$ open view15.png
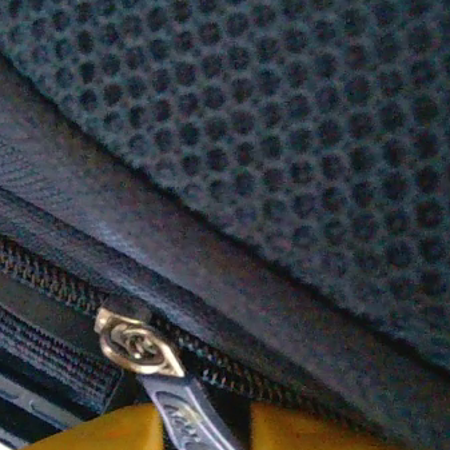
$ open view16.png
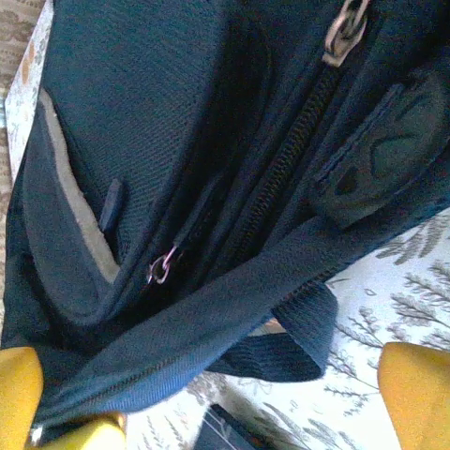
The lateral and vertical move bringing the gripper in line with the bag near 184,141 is 7 mm left and 45 mm up.
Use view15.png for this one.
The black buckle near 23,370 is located 35 mm from the end effector's fingertips.
